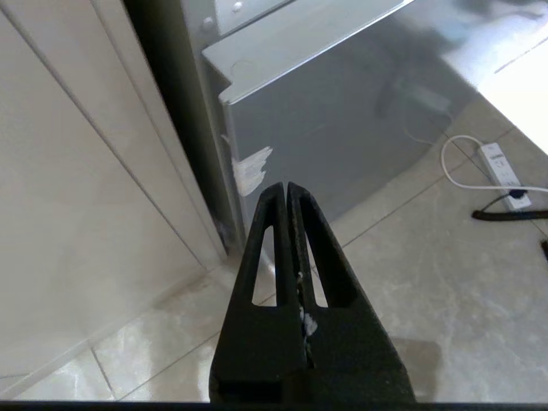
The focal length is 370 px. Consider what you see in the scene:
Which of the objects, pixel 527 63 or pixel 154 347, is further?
pixel 527 63

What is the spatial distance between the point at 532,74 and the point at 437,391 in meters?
1.075

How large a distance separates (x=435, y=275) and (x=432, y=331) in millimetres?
146

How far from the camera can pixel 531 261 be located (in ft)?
3.366

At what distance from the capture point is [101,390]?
0.876m

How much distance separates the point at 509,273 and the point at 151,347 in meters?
0.941

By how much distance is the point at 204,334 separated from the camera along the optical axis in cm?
93.9

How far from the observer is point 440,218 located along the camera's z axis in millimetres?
1076

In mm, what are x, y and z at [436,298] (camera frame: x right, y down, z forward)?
(414, 238, 983)

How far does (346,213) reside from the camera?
106.6cm

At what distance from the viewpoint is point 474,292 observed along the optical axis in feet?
3.251

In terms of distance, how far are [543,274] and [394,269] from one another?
0.380 metres

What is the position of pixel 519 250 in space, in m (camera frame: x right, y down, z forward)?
(0.655, 0.120, 1.038)

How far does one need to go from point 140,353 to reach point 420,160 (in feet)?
3.111

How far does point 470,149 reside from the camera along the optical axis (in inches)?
46.18

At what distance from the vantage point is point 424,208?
3.571 feet

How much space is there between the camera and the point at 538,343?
93.9 centimetres

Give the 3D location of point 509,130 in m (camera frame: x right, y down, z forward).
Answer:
(0.727, -0.232, 1.205)

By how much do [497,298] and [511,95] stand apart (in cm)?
69.0
